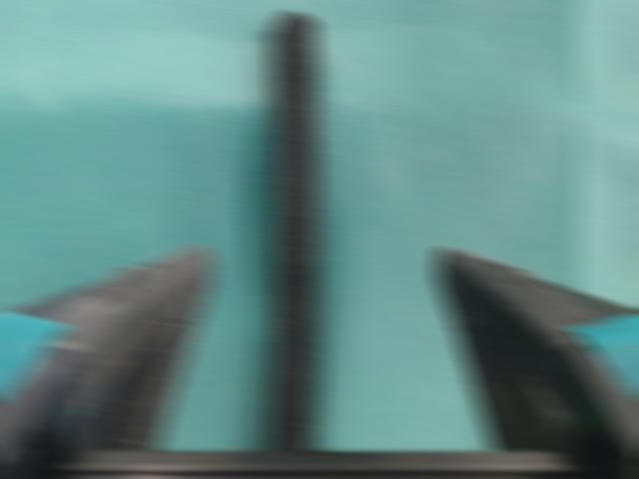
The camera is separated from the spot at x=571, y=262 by 19.8 centimetres.
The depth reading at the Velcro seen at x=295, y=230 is 18.9 centimetres.
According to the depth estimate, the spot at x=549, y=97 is 19.8 centimetres from the camera.
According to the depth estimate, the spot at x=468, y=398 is 19.6 centimetres from the camera.
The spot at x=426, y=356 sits 19.7 centimetres from the camera.
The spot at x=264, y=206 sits 19.8 centimetres from the camera.
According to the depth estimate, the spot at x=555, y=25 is 20.0 centimetres from the camera.
